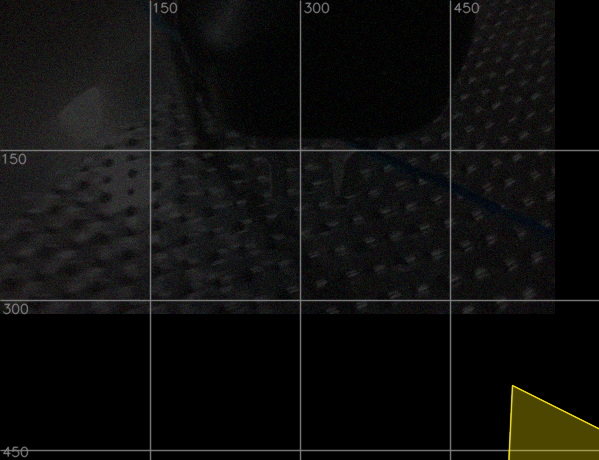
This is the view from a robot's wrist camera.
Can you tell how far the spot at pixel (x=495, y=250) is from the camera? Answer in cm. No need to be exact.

19 centimetres.

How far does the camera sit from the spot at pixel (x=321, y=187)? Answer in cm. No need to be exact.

22 centimetres.

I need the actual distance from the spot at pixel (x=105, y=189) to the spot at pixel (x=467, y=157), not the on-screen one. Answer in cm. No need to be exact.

21 centimetres.

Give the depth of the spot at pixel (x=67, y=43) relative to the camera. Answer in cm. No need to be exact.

35 centimetres.

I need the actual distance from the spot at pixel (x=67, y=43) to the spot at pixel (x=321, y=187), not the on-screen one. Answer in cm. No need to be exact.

28 centimetres.

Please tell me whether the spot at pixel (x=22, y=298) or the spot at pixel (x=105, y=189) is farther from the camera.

The spot at pixel (x=105, y=189).

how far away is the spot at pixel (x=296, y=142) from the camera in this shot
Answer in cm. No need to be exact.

25 centimetres.

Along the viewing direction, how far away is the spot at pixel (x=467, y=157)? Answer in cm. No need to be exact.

23 centimetres.

